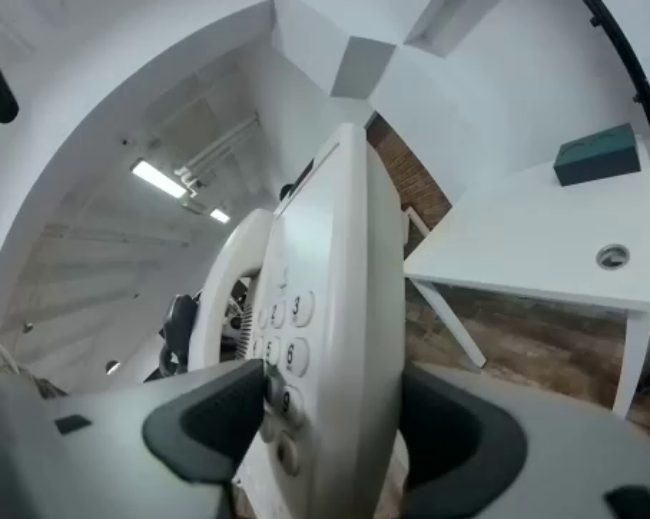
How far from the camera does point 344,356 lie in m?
0.076

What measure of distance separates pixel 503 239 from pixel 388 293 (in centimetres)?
52.8

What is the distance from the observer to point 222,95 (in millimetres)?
1926

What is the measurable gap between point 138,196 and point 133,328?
3078 millimetres

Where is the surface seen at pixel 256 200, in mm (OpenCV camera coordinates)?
(-1418, -1226, 4307)

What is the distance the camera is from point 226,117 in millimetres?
2279

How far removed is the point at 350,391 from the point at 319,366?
0.014 metres

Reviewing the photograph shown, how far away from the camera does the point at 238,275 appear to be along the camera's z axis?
0.177 meters

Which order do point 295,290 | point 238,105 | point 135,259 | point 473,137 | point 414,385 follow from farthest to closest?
point 135,259, point 238,105, point 473,137, point 295,290, point 414,385

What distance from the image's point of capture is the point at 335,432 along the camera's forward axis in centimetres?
6.7

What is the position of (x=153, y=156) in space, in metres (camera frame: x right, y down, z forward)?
(-1.992, -1.198, 1.980)

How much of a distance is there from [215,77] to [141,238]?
2.663m

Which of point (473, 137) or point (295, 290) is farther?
point (473, 137)

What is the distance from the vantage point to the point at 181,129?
6.359ft

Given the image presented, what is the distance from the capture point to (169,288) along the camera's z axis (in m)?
4.032

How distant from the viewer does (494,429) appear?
0.139 ft

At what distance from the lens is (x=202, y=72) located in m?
1.500

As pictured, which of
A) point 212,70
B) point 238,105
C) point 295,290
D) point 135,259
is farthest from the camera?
point 135,259

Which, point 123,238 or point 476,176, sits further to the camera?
point 123,238

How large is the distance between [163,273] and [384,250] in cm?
520.3

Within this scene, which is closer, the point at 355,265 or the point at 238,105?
the point at 355,265

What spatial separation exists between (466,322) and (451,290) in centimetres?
34.7

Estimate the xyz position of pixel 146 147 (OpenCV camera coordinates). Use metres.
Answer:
(-1.984, -1.241, 1.833)
